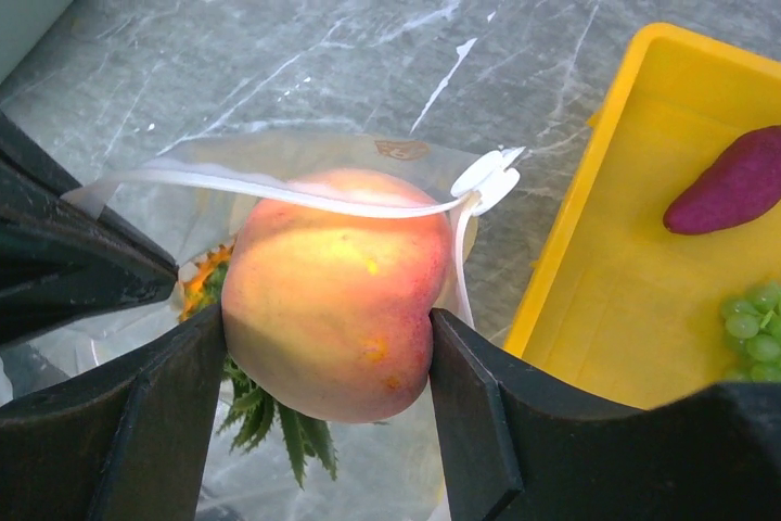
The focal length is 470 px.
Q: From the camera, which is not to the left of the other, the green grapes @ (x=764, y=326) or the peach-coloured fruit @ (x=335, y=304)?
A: the green grapes
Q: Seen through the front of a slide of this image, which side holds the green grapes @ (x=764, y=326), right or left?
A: right
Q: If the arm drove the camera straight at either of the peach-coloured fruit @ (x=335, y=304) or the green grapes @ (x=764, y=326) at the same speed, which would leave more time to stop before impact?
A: the green grapes
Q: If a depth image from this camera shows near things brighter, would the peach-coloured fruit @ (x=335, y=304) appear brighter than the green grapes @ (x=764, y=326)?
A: yes
